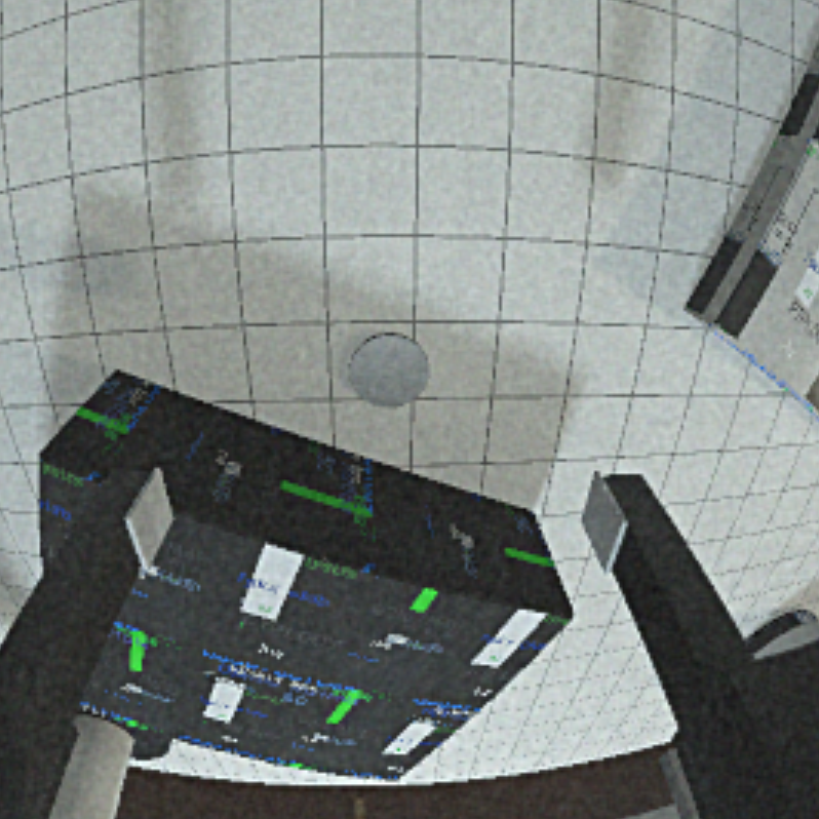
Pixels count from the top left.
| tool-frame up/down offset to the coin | up 6 millimetres |
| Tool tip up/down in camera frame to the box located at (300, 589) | down |
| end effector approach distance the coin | 57 millimetres |
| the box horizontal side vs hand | left |
